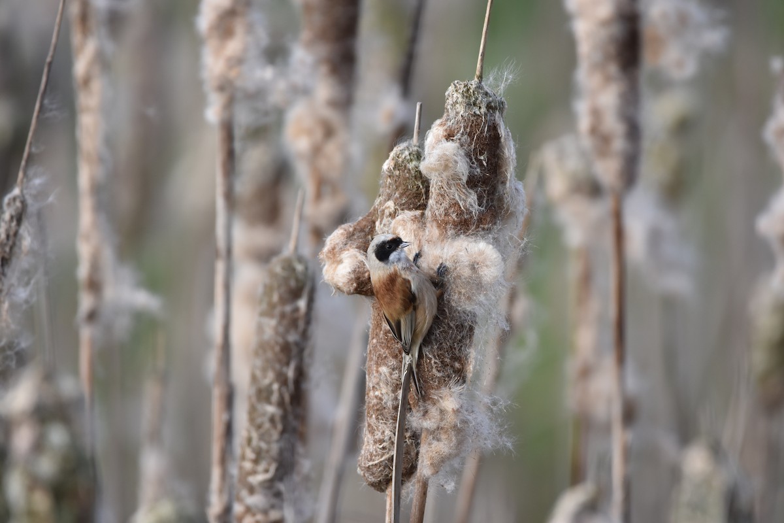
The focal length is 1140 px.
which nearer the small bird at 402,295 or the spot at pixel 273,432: small bird at 402,295
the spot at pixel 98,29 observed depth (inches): 41.5
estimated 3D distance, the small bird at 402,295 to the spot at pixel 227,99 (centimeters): 36.4
